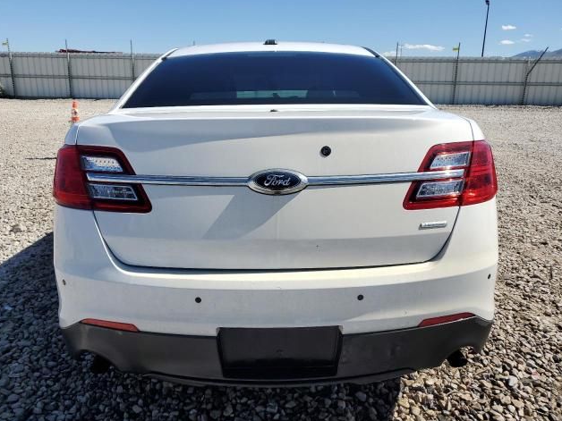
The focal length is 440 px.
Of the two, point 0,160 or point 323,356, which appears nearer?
point 323,356

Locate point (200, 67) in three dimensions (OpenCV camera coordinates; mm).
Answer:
(-450, -797, 2454)

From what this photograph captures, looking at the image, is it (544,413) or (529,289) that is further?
(529,289)

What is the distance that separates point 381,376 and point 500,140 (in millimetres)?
11872

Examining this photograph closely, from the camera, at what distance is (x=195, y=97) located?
213 cm

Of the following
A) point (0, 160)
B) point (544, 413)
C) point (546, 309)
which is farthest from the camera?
point (0, 160)

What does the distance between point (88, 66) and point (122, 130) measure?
29095 millimetres

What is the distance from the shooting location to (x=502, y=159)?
890 centimetres

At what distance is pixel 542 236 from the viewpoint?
428 centimetres

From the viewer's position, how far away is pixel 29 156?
27.8 feet

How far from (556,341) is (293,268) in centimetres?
190

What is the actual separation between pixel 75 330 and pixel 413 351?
1207 mm

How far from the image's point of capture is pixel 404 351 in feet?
5.10

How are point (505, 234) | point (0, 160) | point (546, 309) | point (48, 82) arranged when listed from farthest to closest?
point (48, 82) > point (0, 160) > point (505, 234) > point (546, 309)

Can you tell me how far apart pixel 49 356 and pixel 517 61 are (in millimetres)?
28890

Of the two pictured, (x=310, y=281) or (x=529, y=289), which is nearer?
(x=310, y=281)

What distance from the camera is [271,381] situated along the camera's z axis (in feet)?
5.02

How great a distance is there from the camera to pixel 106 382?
7.07 ft

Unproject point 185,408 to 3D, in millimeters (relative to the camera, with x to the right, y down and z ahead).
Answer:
(-427, 887, 1983)

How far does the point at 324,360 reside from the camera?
1531mm

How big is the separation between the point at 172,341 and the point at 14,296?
205 centimetres

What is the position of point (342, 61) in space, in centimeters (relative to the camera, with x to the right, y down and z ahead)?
(35, -86, 255)

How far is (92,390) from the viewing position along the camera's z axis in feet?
6.89
